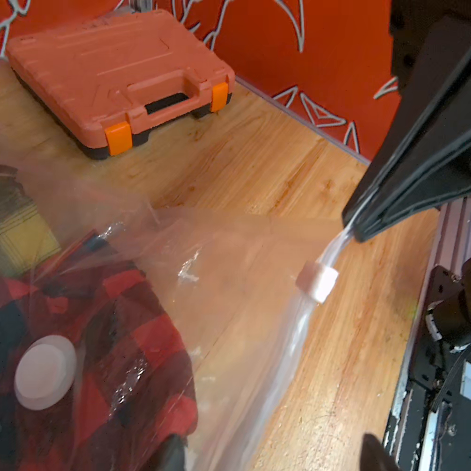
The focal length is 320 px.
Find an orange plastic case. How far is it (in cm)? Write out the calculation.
Location: (118, 73)
Endpoints: (41, 102), (220, 60)
Size in pixels = sqrt((220 - 41)^2 + (102 - 60)^2) = 184 px
Actual size ≈ 26.7 cm
Depth = focal length * actual size / size in pixels = 320 * 26.7 / 184 = 46.4 cm
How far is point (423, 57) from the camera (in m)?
0.130
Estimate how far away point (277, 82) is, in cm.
66.3
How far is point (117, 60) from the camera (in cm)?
44.9
